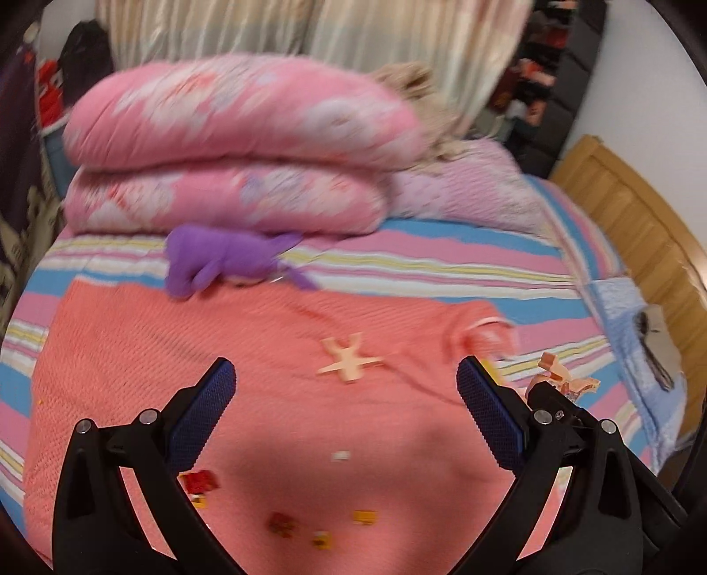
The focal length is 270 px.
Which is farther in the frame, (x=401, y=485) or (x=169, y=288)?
(x=169, y=288)

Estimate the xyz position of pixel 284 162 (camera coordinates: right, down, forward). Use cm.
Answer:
(-10.9, -20.2, 41.6)

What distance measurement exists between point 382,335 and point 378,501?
0.23m

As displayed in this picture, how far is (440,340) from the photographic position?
40.7cm

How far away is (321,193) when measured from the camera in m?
0.44

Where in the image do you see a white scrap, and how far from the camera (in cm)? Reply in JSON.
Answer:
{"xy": [341, 456], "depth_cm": 27.2}

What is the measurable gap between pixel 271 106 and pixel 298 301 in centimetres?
29.1

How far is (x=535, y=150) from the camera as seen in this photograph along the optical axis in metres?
1.04

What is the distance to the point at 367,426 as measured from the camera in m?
0.31

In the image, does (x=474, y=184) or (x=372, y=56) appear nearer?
(x=474, y=184)

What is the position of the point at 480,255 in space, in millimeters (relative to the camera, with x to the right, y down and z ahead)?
(318, -71, 610)

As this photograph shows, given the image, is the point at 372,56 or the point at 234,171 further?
the point at 372,56

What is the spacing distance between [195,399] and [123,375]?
1.053 feet

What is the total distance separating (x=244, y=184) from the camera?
1.304ft

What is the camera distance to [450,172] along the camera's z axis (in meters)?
0.63

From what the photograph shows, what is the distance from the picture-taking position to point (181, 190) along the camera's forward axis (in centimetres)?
37.1

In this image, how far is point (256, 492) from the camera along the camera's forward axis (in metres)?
0.22

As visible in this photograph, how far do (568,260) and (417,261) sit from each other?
65.5cm

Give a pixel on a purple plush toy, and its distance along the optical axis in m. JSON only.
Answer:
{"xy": [221, 261], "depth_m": 0.352}
